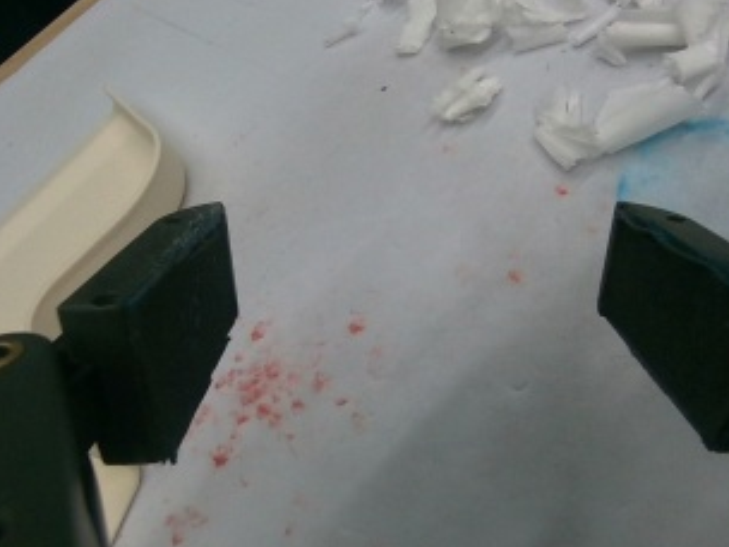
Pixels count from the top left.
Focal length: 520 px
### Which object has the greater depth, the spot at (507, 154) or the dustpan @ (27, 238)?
The dustpan @ (27, 238).

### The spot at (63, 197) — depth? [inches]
9.4in.

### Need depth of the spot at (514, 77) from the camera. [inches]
6.7in.

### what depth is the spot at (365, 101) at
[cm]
19.4cm.

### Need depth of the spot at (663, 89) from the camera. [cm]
13.8cm.

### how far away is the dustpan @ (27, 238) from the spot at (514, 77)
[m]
0.212m.

